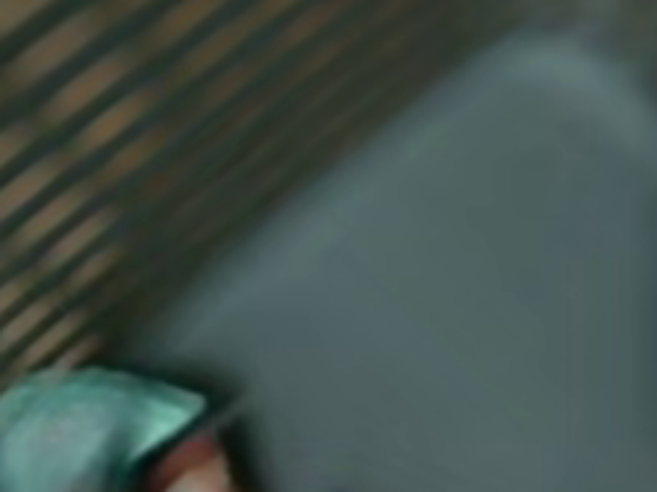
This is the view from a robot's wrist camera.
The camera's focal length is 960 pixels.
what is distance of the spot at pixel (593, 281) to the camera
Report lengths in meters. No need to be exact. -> 0.43
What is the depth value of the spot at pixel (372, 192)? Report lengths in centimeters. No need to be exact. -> 45
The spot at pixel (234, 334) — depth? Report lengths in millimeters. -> 445
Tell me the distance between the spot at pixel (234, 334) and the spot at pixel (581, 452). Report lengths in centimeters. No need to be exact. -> 16
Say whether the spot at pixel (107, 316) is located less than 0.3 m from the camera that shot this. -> no
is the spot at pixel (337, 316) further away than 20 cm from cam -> yes
